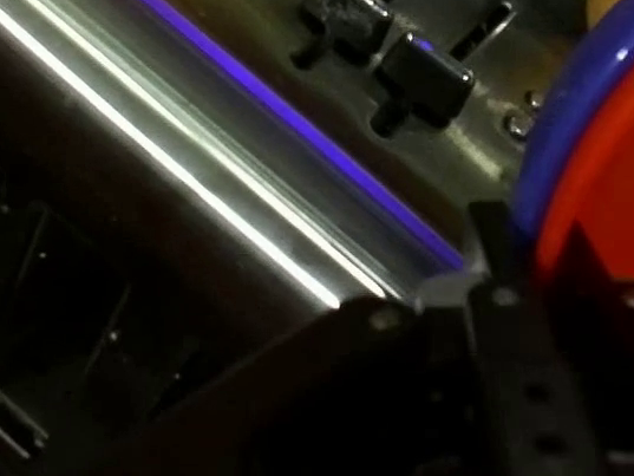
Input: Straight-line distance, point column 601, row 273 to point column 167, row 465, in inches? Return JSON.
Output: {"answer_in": 3.0}
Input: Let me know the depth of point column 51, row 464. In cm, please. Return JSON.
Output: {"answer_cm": 36.5}
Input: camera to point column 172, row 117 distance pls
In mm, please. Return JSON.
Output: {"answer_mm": 262}
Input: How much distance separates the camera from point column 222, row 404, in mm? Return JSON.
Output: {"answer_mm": 104}
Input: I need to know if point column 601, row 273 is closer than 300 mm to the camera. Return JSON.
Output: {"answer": true}
